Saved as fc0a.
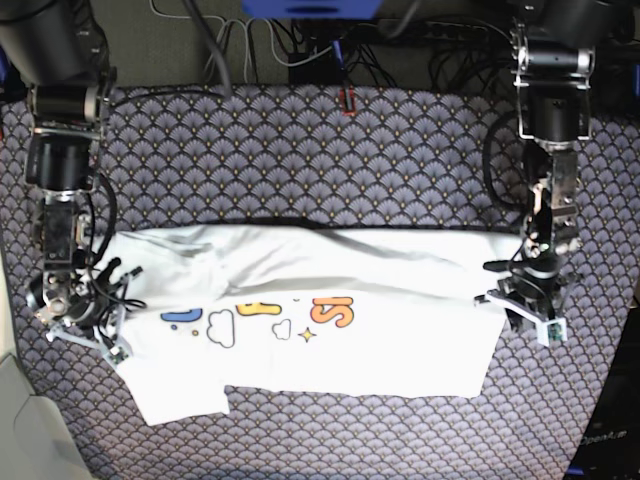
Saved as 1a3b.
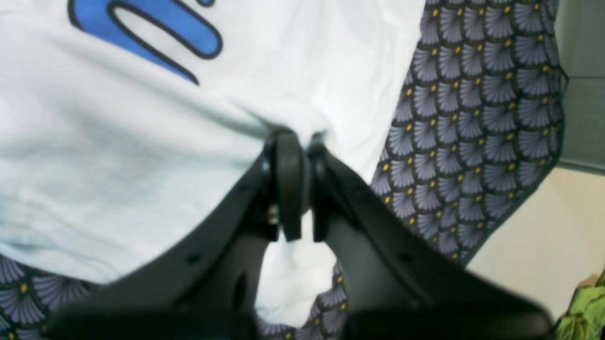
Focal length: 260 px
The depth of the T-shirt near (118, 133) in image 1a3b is 4.9 inches.
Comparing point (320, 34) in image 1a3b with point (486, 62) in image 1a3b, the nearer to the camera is point (320, 34) in image 1a3b.
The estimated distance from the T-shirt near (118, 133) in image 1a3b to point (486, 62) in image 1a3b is 11.3 inches.
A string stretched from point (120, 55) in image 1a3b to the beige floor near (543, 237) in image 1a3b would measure 19.1 inches.
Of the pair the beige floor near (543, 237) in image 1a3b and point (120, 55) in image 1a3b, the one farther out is the beige floor near (543, 237) in image 1a3b.
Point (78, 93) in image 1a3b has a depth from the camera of 4.5 inches.
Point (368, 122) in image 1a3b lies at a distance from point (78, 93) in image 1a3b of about 6.5 inches.
